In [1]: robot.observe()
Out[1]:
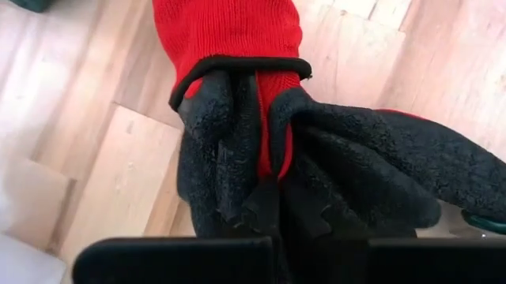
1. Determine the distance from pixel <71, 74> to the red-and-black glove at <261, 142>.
It comes to 126 mm.
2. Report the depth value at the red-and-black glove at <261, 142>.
Maybe 104 mm.
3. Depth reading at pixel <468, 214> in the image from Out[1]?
I'd say 119 mm.
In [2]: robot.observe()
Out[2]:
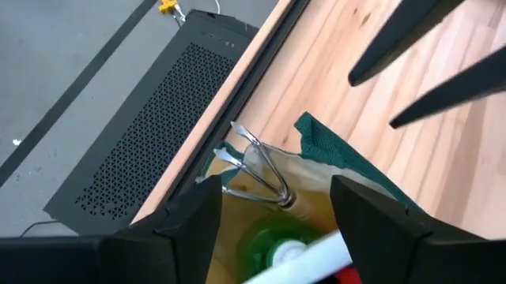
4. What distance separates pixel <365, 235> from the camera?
79 mm from the camera.
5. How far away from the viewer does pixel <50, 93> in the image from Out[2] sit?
It's about 1280 mm away.
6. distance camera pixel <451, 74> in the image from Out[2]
Looks like 330 mm.
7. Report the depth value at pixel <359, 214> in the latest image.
83 mm.
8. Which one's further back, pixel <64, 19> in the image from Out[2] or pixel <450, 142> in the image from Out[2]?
pixel <64, 19> in the image from Out[2]
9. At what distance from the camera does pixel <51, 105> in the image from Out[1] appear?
Roughly 151 mm from the viewpoint.
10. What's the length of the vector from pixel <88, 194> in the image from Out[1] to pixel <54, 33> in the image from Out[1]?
About 98 mm apart.
